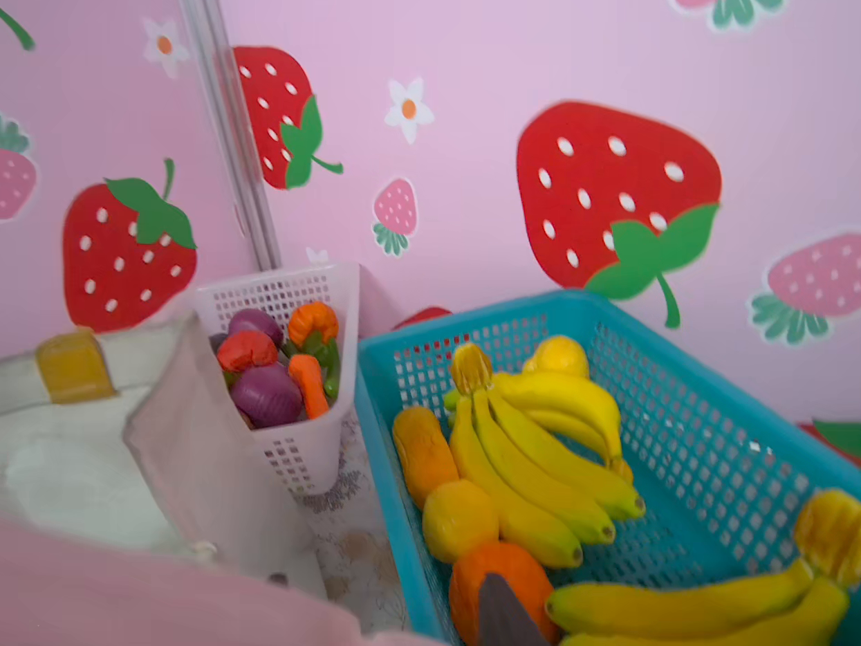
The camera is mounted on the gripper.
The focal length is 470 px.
To shift the view from the white canvas tote @ (19, 429) toward the yellow fruit @ (460, 519), should the camera pan left or right? Format: JSON
Answer:
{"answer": "right"}
If the gripper shifted slightly right, as seen from its camera, would its distance to the yellow fruit @ (460, 519) become smaller or larger? Format: JSON
Answer:
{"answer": "smaller"}
